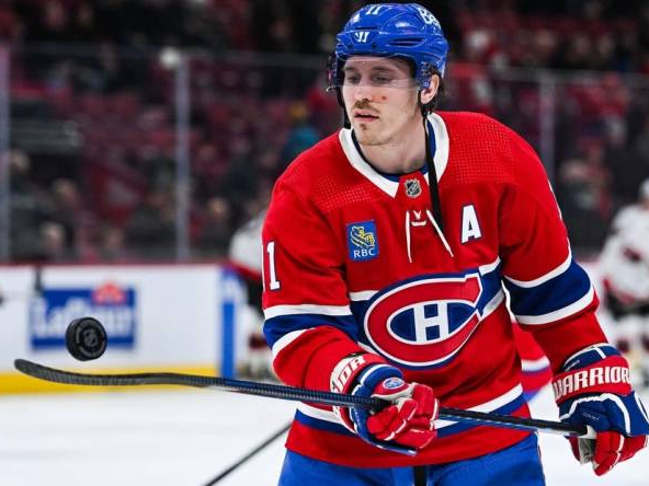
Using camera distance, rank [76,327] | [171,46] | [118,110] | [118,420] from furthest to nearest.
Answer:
[171,46], [118,110], [118,420], [76,327]

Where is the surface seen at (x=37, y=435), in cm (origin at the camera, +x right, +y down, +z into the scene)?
(-127, 85, 1166)

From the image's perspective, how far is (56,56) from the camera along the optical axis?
1463 cm

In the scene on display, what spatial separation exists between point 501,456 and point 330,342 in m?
0.40

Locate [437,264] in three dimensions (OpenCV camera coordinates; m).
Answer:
(0.18, 0.03, 4.10)

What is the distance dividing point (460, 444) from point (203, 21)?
1461 cm

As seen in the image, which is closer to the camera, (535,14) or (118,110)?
(118,110)

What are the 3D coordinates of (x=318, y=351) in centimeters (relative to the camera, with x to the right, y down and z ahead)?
(-1, 17, 402)

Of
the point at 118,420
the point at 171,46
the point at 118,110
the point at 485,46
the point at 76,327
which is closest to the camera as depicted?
the point at 76,327

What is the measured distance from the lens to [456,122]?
432 cm

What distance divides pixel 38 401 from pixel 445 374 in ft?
32.8

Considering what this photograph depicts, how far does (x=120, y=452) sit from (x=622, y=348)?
531cm

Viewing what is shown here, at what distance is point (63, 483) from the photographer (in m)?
9.26

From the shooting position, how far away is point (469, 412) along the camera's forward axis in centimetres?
401

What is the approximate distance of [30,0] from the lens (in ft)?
56.7

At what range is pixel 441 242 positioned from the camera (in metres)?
4.11

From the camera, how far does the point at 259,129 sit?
52.1 ft

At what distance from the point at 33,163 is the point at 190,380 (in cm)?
1077

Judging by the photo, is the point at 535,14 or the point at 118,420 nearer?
the point at 118,420

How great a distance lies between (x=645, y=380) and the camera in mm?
14681

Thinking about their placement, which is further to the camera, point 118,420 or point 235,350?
point 235,350

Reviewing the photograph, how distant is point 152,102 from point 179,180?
47cm

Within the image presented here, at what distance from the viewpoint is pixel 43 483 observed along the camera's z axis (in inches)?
366
